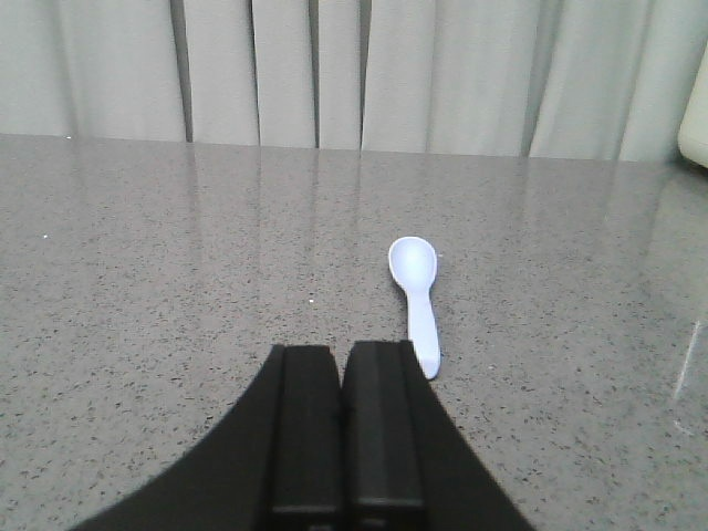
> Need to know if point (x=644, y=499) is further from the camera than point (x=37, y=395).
No
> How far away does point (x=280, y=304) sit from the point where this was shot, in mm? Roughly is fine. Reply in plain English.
Point (x=280, y=304) lies at roughly 374 mm from the camera.
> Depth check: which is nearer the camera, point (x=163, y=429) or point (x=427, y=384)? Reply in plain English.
Comparing point (x=163, y=429) and point (x=427, y=384), the smaller distance from the camera belongs to point (x=427, y=384).
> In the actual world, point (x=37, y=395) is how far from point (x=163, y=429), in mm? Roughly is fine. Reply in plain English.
The estimated distance from point (x=163, y=429) to point (x=37, y=395) is 73 mm.
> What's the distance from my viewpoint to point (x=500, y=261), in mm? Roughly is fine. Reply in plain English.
The picture puts point (x=500, y=261) at a depth of 452 mm.
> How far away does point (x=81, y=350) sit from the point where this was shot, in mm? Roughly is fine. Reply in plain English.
Looking through the camera, point (x=81, y=350) is about 319 mm away.
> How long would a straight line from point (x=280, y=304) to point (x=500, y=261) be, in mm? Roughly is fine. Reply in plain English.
The segment joining point (x=280, y=304) and point (x=500, y=261) has a length of 191 mm.
